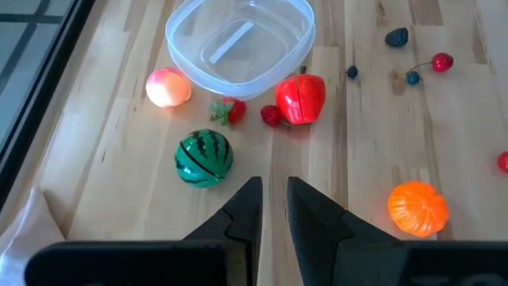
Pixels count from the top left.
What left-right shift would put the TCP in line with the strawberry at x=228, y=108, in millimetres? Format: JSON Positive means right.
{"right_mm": -43}
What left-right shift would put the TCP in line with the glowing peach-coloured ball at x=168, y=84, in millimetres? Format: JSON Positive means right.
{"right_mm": -116}
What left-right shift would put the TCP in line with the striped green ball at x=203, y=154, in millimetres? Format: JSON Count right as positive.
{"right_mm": -61}
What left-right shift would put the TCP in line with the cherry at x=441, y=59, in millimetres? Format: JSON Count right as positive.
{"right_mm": 218}
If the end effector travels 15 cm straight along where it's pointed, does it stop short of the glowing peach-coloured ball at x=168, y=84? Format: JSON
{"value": true}
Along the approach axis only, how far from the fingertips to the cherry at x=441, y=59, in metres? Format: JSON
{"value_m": 0.236}
